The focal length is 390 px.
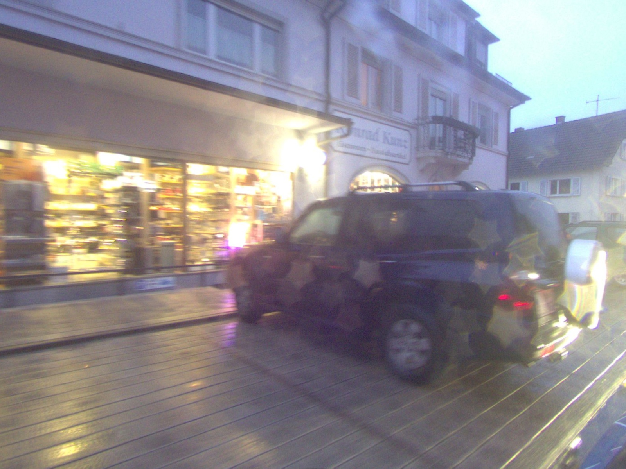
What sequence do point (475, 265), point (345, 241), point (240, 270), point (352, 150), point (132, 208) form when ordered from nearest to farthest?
point (475, 265) → point (345, 241) → point (240, 270) → point (132, 208) → point (352, 150)

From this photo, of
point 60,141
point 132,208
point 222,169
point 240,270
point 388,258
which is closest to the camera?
point 388,258

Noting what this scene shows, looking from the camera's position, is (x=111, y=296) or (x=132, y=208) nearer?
(x=111, y=296)

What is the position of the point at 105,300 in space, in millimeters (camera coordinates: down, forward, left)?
(1030, 6335, 3365)

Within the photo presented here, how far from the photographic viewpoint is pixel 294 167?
31.2ft

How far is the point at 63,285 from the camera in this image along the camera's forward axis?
6.29 metres

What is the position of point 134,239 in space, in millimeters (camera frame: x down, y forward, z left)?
(102, 8237, 3773)

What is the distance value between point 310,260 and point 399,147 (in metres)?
8.81

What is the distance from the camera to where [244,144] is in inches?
337

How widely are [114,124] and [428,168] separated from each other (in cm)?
1013

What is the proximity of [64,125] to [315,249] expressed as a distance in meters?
4.74

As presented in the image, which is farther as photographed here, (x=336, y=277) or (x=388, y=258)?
(x=336, y=277)

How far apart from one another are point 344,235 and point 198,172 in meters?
4.64

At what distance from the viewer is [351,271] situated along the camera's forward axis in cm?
414

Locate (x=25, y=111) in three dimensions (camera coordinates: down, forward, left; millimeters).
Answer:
(-1818, 5962, 4409)

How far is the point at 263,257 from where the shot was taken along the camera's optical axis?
535 centimetres

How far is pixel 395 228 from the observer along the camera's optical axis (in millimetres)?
4045

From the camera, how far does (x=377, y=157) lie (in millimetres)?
11674

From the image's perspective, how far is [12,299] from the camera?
584cm

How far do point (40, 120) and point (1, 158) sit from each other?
809 millimetres

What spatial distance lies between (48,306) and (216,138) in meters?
4.20

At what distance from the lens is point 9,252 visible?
6.16 m

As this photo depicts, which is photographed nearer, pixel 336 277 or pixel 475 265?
pixel 475 265
